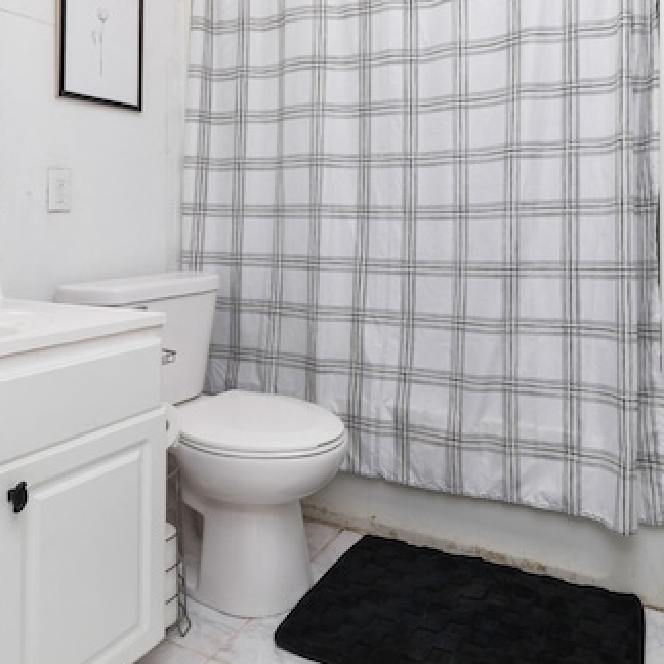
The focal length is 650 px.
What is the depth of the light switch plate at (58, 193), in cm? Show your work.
Opposite edges: (58, 166), (58, 213)
Real span ≈ 12.8 cm
Apparent span = 213 − 166 = 47 px
Depth = focal length × real span ÷ apparent span = 650 × 12.8 ÷ 47 = 177.0 cm
